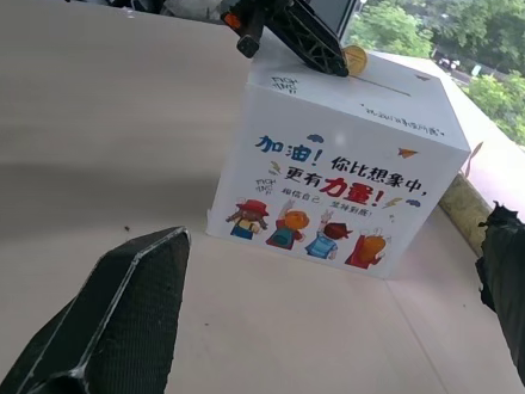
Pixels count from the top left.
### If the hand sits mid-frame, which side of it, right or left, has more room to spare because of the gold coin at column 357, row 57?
Left.

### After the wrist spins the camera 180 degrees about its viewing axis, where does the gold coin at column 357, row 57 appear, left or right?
Left.

